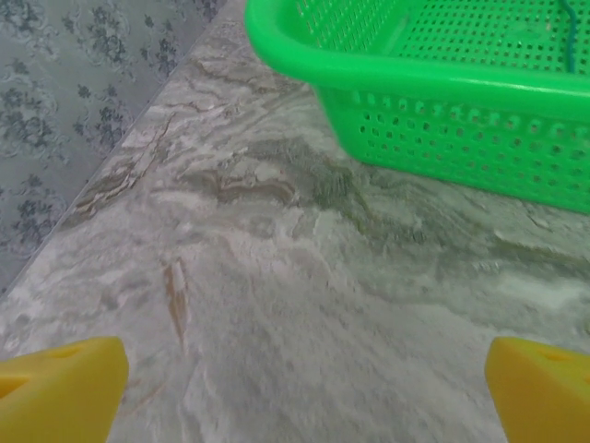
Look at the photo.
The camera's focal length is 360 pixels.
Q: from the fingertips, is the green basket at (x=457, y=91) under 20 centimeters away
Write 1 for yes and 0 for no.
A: 1
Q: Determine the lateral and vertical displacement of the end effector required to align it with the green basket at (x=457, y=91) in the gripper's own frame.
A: 5.1 centimeters to the right and 5.9 centimeters up
